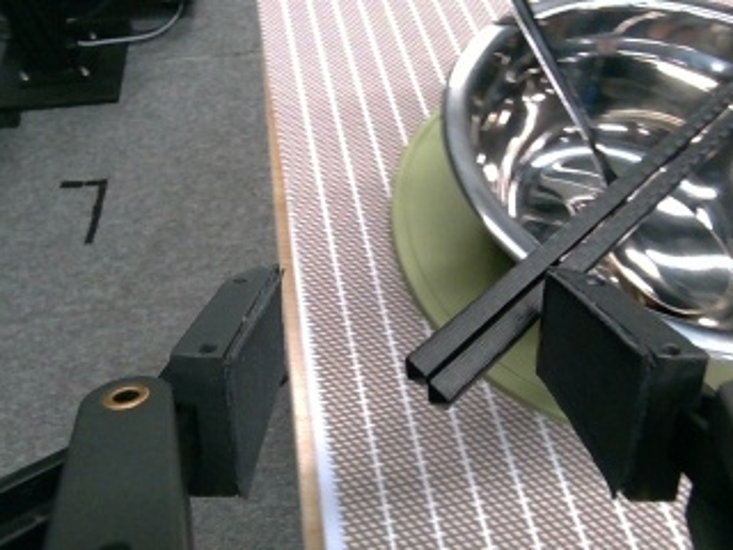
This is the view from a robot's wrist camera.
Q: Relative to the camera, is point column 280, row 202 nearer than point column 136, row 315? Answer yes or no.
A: yes
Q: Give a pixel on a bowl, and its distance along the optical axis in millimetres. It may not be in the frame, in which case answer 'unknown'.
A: column 686, row 250, 161 mm
